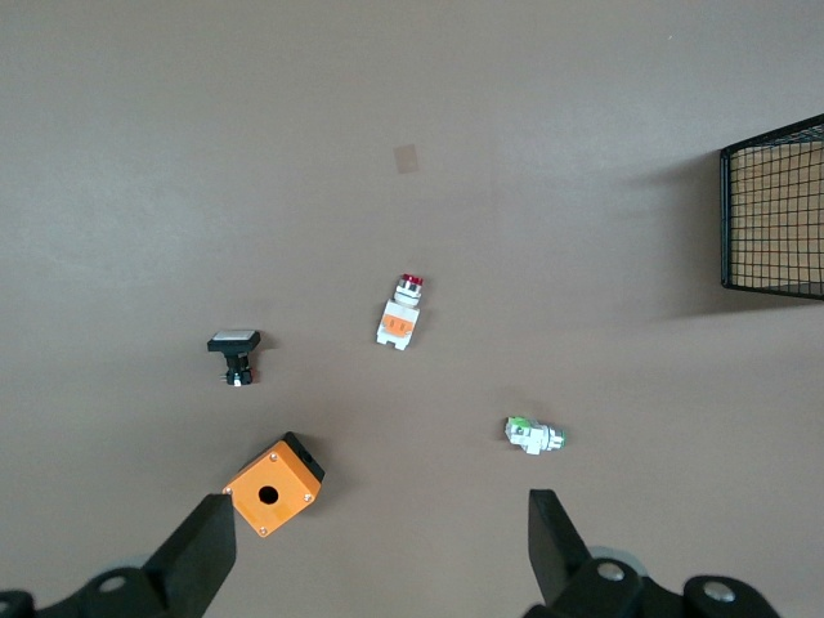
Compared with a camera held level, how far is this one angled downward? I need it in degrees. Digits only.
82
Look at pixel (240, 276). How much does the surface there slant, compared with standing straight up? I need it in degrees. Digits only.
90
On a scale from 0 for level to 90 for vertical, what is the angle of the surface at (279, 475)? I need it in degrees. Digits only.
3
